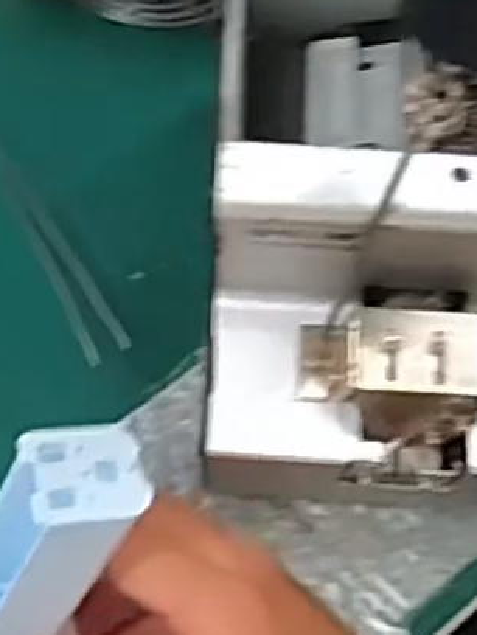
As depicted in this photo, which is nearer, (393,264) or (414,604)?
(393,264)

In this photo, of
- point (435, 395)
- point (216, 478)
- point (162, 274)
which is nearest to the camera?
point (435, 395)

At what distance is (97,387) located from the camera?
428mm

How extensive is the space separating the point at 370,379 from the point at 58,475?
0.347 feet

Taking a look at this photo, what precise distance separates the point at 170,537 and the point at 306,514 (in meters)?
0.090

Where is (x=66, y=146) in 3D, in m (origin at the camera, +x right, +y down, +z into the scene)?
(-0.076, -0.075, 0.459)

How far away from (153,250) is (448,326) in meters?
0.158

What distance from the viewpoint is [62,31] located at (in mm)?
479

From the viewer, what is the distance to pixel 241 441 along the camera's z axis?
347mm

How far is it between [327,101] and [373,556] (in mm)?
177

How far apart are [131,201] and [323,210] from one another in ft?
0.569

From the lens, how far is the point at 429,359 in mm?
331

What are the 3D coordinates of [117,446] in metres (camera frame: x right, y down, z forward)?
(-0.032, 0.034, 0.286)

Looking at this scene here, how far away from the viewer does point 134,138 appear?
0.465m

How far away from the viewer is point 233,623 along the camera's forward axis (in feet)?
1.070

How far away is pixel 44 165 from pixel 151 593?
0.203 meters

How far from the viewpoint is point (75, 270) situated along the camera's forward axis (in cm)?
44.1

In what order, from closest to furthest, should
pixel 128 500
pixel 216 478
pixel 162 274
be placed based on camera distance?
pixel 128 500 → pixel 216 478 → pixel 162 274

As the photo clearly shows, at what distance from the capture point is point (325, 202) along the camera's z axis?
299mm

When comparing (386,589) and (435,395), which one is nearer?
(435,395)

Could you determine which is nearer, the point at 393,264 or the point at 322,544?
the point at 393,264

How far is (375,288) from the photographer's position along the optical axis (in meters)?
0.358

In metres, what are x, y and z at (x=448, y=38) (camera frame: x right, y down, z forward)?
(0.046, -0.061, 0.228)
